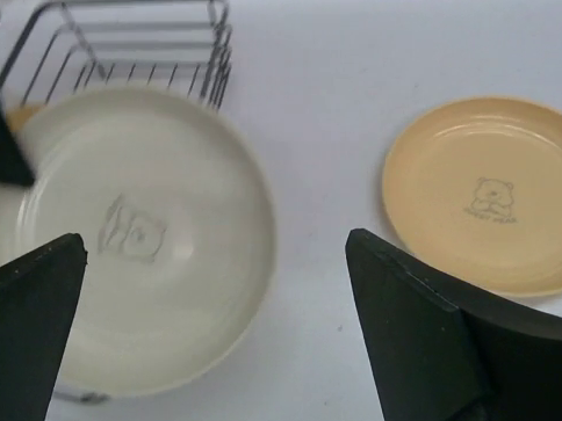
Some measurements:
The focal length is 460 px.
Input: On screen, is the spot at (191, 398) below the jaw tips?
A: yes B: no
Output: A
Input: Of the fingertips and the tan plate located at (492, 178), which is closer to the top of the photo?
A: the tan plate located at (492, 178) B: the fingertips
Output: A
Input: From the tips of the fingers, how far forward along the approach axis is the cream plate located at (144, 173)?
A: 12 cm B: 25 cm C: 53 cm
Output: A
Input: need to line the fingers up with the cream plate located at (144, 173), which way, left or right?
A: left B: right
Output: A
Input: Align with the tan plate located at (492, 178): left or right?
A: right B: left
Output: A
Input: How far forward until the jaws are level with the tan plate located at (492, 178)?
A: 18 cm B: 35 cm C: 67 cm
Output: A
